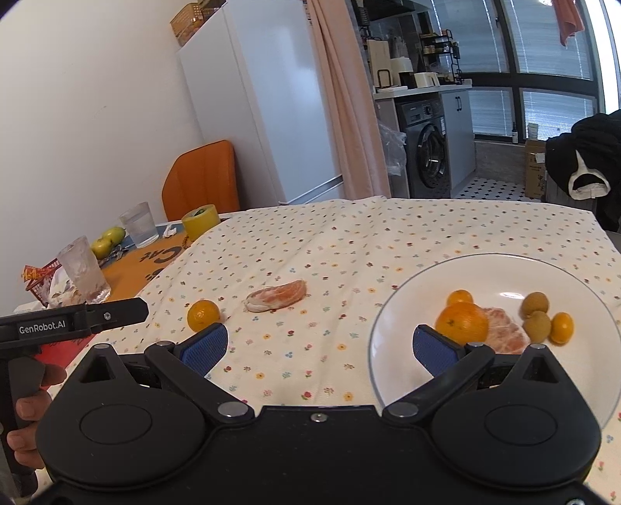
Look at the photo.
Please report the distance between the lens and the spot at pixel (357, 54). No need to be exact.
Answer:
Approx. 103 cm
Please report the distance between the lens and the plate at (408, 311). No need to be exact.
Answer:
Approx. 23 cm
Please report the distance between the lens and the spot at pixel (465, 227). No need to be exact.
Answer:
Approx. 37 cm
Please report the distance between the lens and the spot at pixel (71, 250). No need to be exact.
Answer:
Approx. 39 cm
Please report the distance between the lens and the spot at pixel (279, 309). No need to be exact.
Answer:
Approx. 32 cm
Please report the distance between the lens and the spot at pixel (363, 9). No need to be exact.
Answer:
Approx. 117 cm
